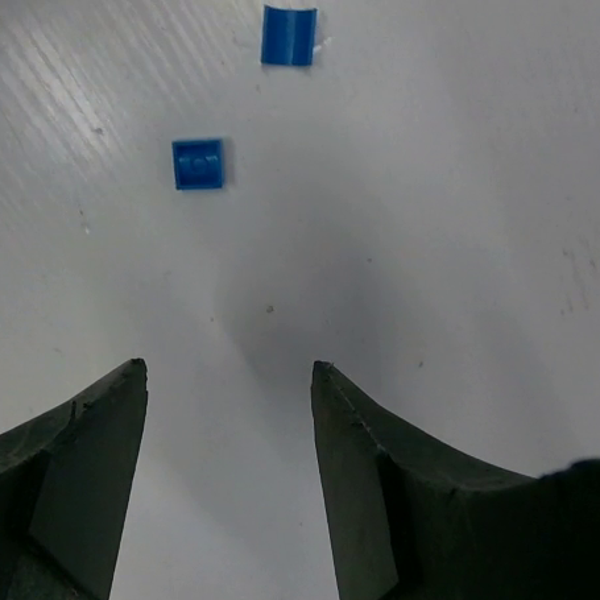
The direction from the tiny blue brick at [198, 158] to the blue curved lego at [289, 28] in the image: down or up?
up
Tell me if the blue curved lego at [289, 28] is on the right or left side of the gripper as shown in the photo.
right
For a robot that picked up the blue curved lego at [289, 28], which way would it carry it to reach the tiny blue brick at [198, 158], left or right in the frame?
left
